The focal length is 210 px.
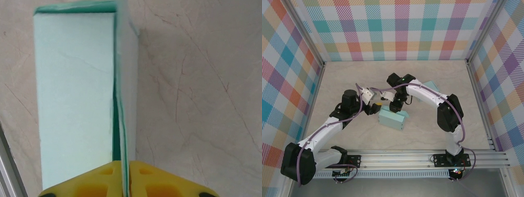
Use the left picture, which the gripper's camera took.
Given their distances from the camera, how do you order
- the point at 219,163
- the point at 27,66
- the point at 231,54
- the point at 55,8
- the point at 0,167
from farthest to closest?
the point at 0,167, the point at 27,66, the point at 219,163, the point at 231,54, the point at 55,8

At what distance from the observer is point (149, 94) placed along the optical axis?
0.642 feet

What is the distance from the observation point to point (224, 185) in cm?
19.5

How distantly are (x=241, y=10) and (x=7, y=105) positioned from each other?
25.9 cm

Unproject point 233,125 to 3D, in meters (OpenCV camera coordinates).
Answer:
(0.088, 0.024, 0.183)

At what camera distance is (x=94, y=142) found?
10.4cm

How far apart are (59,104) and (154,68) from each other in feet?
0.357

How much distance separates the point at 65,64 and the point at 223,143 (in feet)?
0.511

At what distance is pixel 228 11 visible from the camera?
16.6 cm

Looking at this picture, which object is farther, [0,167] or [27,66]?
[0,167]

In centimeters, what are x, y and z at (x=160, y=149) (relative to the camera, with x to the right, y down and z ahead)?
(2.9, 4.9, 20.3)

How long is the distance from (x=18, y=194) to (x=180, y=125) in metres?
0.222

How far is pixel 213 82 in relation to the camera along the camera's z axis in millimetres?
180

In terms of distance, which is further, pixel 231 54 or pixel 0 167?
pixel 0 167

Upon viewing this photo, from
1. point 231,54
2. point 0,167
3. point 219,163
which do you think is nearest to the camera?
point 231,54

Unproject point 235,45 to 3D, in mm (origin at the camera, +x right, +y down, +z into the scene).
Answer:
(85, -43, 170)

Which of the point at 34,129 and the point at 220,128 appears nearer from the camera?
the point at 220,128

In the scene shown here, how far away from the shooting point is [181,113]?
0.628 feet

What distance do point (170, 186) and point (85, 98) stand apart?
5.4 centimetres

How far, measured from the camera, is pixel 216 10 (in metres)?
0.168

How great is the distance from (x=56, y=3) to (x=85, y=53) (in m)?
0.142

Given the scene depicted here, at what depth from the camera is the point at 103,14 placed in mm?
86

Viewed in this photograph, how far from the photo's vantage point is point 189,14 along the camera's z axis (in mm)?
174
